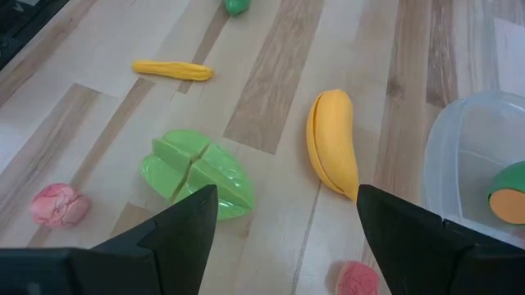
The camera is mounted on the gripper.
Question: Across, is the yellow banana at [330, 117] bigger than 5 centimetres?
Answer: No

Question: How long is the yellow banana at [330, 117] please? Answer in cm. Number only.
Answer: 8.3

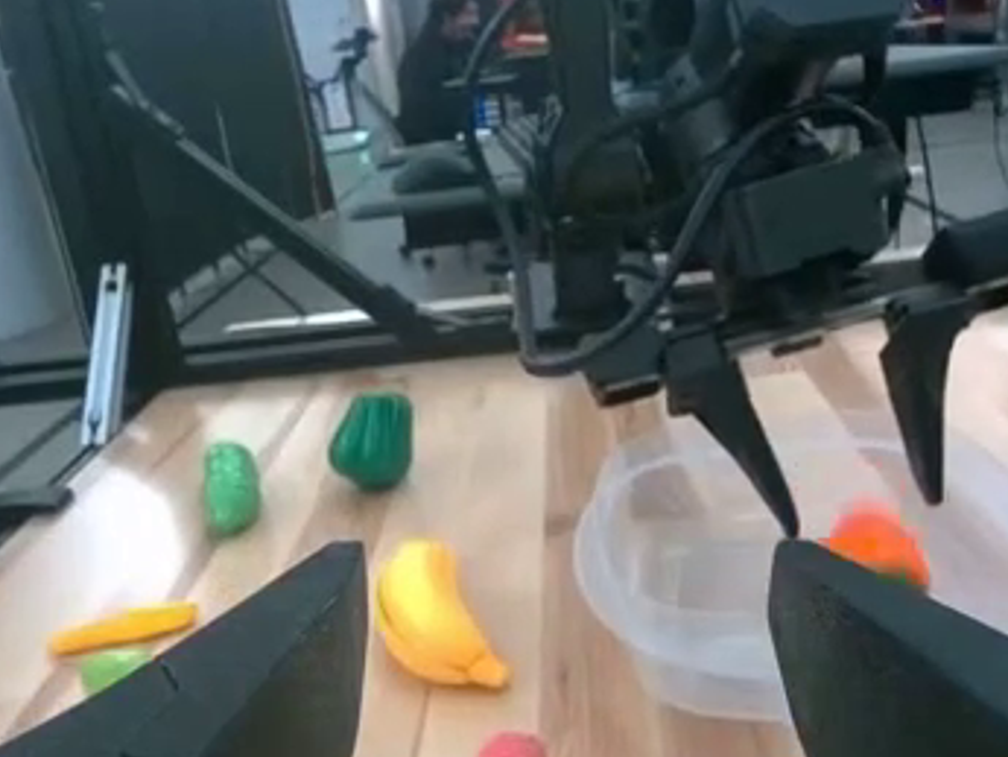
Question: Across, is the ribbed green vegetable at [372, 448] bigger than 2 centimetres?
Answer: Yes

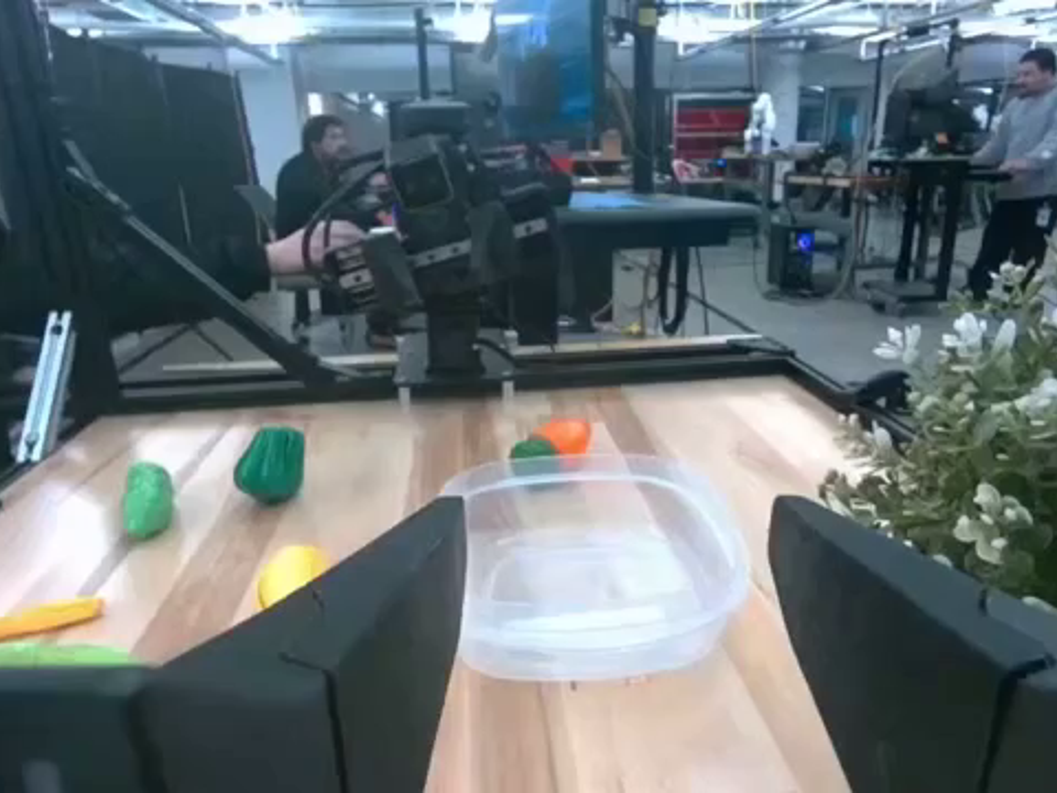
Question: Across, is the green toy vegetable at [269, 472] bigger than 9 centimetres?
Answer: No

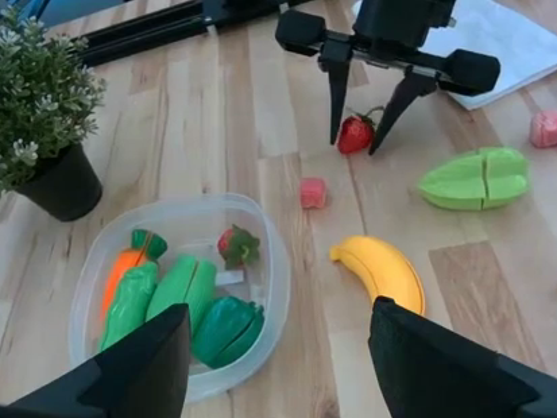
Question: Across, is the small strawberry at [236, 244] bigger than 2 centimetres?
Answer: Yes

